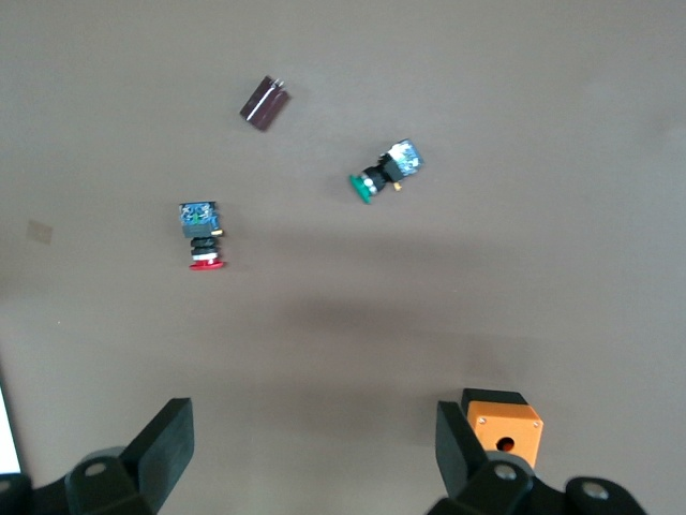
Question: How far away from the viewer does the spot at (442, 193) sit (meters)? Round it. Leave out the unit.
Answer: 0.48

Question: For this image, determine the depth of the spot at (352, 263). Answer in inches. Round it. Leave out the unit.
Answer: 20

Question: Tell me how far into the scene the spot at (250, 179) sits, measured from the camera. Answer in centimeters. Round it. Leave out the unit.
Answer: 48

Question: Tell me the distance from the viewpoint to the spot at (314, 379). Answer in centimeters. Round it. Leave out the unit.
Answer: 54

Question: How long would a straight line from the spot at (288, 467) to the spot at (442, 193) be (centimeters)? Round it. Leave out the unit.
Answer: 42

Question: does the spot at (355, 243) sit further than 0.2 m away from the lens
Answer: Yes.

